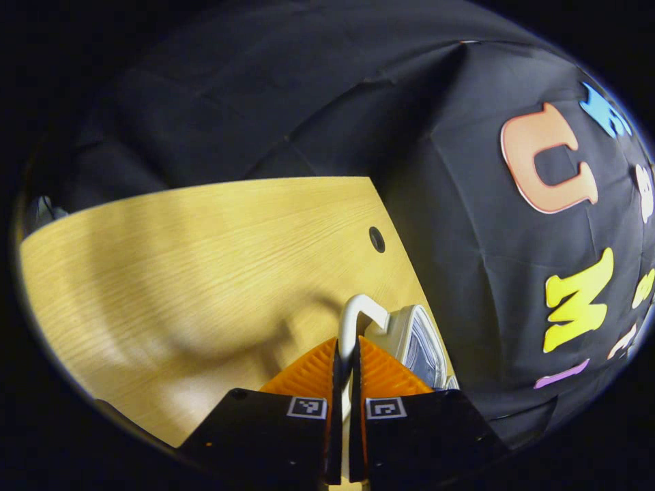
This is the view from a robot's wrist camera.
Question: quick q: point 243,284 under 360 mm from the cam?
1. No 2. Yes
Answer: 2. Yes

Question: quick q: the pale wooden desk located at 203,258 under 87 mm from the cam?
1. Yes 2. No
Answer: 2. No

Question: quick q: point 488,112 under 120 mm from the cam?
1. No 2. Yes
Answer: 1. No

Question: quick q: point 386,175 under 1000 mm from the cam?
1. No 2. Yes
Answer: 2. Yes

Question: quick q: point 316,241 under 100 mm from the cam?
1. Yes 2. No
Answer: 2. No

